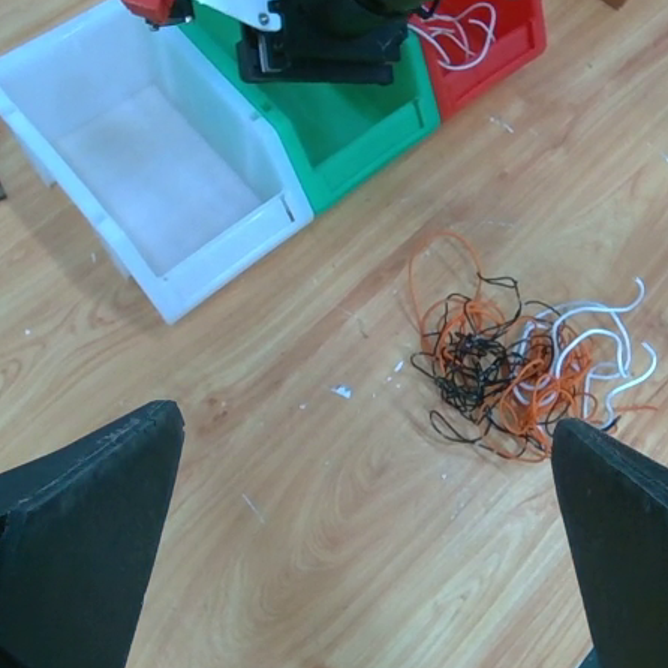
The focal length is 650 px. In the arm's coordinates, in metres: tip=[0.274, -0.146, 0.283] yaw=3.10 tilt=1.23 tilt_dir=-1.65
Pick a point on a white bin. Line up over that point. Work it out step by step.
White bin: at (138, 131)
Where the gripper would land: (324, 522)
Gap right in the picture ~ -0.146 m
Gap up in the picture ~ 0.267 m
Picture right, in the arm's axes = (cos(yaw), sin(yaw)) = (cos(3.10), sin(3.10)) = (-0.999, 0.042)
Picture up, in the arm's axes = (-sin(yaw), cos(yaw)) = (-0.042, -0.999)
Move = gap right * picture right + gap up * picture up = -0.146 * (-0.999, 0.042) + 0.267 * (-0.042, -0.999) = (0.135, -0.273) m
Goal = tip + move = (0.274, -0.146) + (0.135, -0.273) = (0.409, -0.419) m
Length of the move = sqrt(0.135**2 + (-0.273)**2) = 0.305 m
Lined up to begin with (within 0.02 m)? 0.305 >= 0.02, so no
